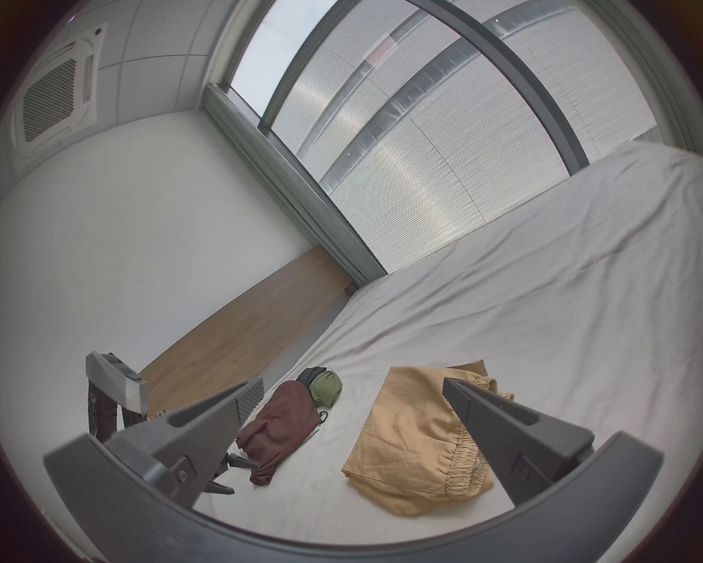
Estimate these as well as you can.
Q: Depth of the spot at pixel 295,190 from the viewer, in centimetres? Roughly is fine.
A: 129 cm
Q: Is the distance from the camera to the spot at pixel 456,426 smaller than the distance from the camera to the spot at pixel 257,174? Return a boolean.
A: True
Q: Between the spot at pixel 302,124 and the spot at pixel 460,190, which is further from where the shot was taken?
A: The spot at pixel 302,124
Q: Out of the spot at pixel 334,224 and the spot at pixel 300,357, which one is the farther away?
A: The spot at pixel 334,224
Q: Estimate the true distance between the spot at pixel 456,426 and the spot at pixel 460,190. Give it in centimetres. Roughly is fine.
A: 113 cm
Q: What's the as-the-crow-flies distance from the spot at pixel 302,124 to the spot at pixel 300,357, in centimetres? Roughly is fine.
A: 163 cm
